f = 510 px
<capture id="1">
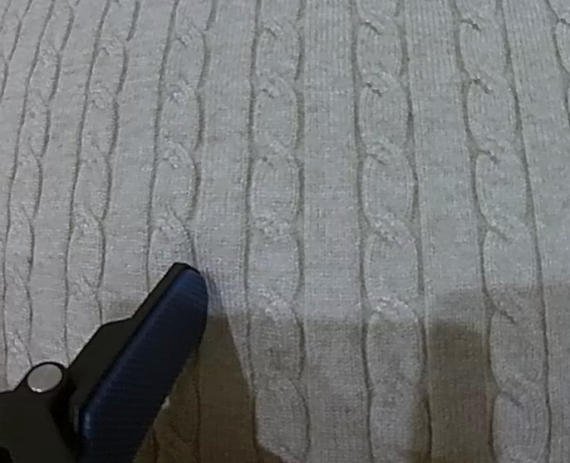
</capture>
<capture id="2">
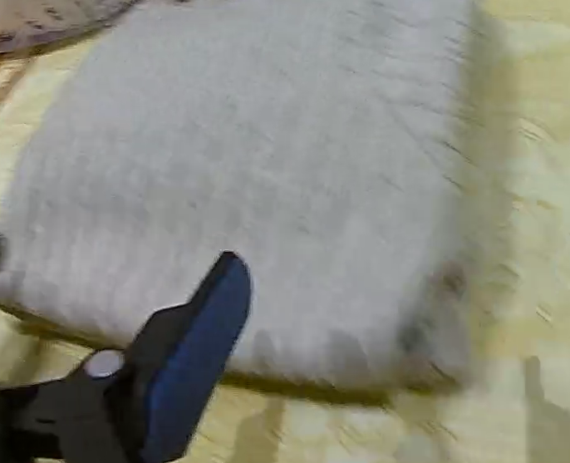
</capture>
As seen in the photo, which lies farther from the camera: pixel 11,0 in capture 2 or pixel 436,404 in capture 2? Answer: pixel 11,0 in capture 2
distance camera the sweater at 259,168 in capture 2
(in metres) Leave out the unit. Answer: 0.222
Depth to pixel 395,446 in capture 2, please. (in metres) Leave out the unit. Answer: 0.177
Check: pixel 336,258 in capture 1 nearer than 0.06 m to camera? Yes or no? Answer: no
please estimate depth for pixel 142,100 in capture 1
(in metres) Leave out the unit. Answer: 0.129
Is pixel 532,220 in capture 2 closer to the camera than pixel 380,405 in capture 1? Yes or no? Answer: no
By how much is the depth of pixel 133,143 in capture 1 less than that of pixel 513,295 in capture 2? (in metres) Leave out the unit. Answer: 0.064
